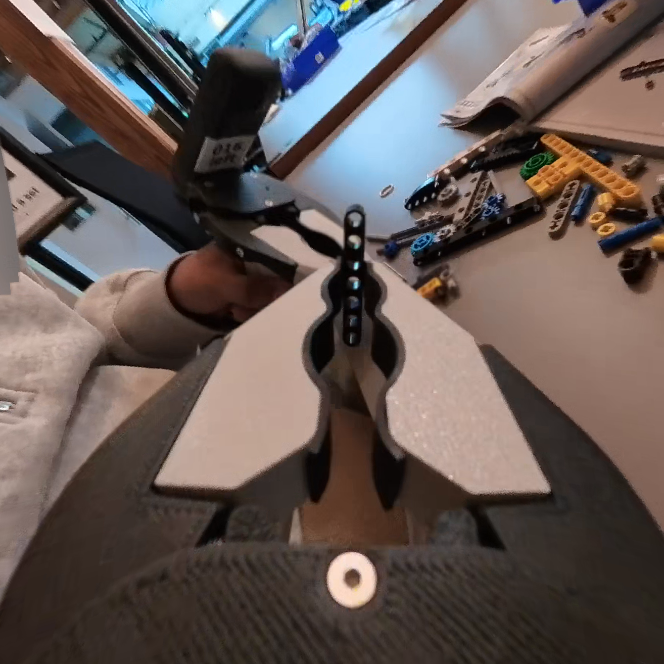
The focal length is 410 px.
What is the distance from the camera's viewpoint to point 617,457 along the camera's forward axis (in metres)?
0.131

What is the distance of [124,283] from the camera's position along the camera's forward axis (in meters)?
0.391

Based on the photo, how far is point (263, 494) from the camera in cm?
6.9

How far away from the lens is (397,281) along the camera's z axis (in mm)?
118

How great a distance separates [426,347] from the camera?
0.092 meters

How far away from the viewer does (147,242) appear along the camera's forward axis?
4.807 m

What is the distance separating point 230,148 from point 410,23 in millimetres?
788

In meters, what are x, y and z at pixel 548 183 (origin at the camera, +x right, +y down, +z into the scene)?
(0.127, -0.088, 0.225)

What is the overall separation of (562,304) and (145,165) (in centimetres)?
202.1

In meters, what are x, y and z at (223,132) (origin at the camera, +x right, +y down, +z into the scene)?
(-0.069, -0.129, 0.254)

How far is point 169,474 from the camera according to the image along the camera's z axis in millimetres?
70

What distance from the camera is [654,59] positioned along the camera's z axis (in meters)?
0.222

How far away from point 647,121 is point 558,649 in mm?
254

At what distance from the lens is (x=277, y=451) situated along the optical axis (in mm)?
72

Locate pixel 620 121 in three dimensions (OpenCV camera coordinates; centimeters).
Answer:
(16.2, -11.9, 21.0)

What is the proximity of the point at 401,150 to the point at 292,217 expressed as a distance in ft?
0.764

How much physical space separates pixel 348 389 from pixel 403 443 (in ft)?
0.642

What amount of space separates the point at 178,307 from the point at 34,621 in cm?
31.3
